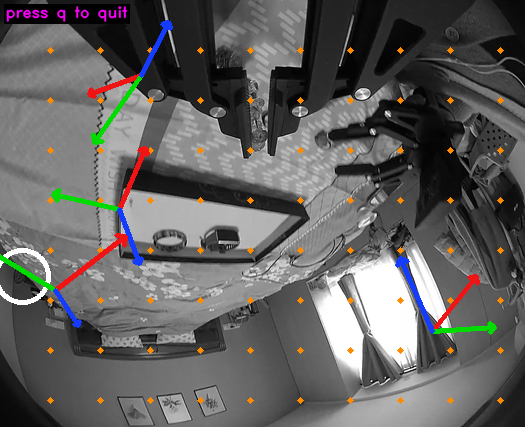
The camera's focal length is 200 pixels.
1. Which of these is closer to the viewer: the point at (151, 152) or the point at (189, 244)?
the point at (151, 152)
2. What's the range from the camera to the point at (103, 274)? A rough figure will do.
0.58 m
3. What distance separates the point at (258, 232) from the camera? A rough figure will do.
0.41 m
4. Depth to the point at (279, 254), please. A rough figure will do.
0.54 m
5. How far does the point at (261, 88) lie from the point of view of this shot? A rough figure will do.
0.18 m
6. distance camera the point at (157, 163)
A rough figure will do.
0.21 m
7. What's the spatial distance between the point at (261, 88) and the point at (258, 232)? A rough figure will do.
0.29 m
